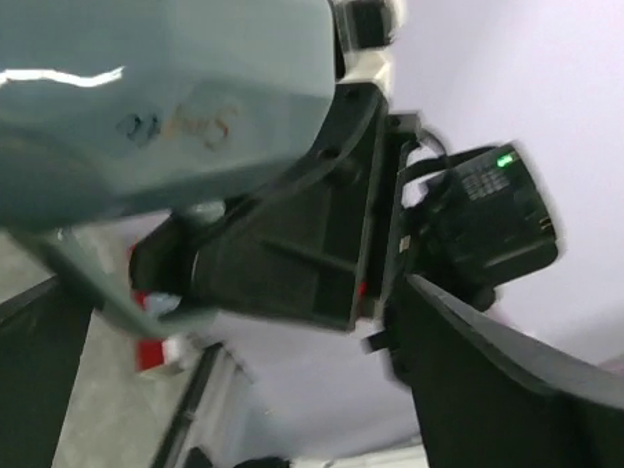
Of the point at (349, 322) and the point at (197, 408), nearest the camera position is the point at (349, 322).
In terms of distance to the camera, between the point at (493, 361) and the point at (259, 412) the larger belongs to the point at (259, 412).
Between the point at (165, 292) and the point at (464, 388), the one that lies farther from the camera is the point at (165, 292).
